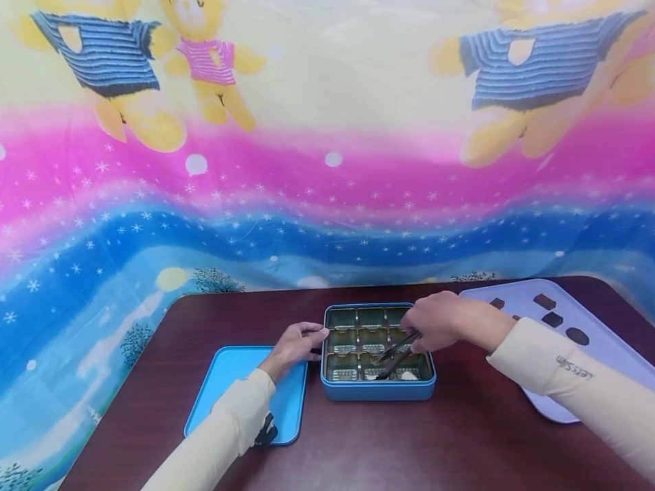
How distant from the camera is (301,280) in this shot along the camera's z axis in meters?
0.765

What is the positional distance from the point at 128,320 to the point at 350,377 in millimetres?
451

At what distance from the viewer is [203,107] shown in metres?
0.518

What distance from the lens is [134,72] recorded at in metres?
0.460

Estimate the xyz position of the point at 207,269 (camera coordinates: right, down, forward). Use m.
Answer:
(-0.288, 0.064, 0.768)

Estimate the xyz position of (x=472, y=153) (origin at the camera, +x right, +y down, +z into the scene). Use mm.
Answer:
(211, -149, 469)

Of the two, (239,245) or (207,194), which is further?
(239,245)

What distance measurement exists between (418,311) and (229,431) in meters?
0.296

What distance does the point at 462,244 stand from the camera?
65.1 centimetres

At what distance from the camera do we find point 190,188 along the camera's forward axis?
1.872 feet

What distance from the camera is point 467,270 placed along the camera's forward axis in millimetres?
753

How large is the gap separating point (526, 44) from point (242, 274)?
2.164ft

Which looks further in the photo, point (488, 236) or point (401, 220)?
point (488, 236)

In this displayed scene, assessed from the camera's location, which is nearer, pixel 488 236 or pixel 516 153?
pixel 516 153

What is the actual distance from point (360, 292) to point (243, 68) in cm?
57.6

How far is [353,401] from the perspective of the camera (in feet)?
1.766

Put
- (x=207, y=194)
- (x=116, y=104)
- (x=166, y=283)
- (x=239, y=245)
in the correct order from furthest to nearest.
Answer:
(x=166, y=283)
(x=239, y=245)
(x=207, y=194)
(x=116, y=104)

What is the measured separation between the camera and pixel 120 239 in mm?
635

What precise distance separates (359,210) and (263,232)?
22.3cm

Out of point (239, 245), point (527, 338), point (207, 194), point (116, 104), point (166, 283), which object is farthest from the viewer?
point (166, 283)

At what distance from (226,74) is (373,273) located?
1.634 ft

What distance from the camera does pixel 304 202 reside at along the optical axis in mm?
585

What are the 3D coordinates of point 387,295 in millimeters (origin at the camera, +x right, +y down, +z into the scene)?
(149, 137, 799)
